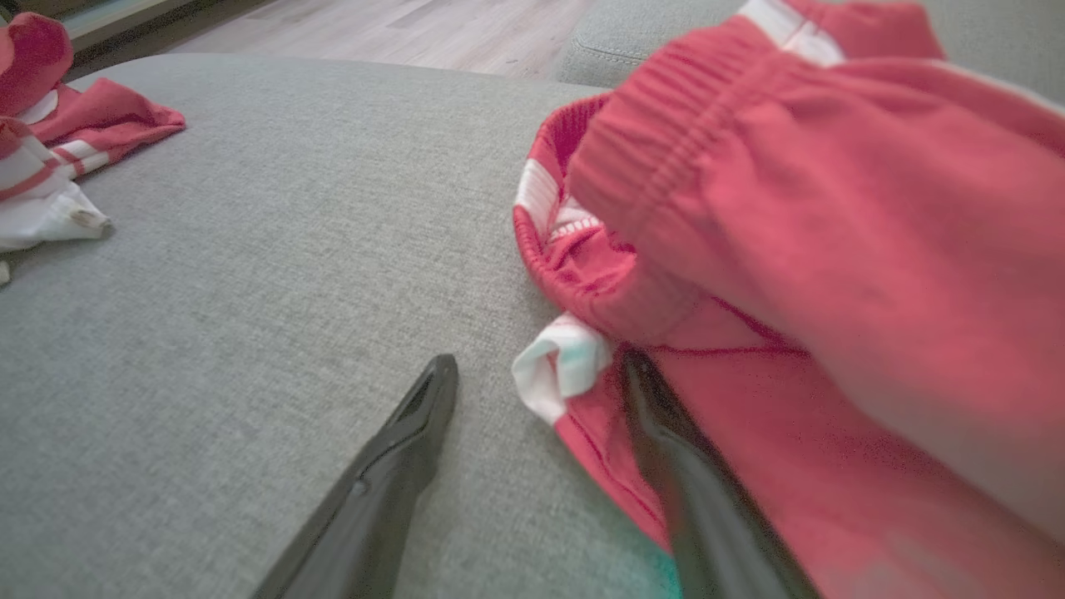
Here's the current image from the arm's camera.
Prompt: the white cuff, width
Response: 0.022 m

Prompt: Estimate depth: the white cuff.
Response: 0.088 m

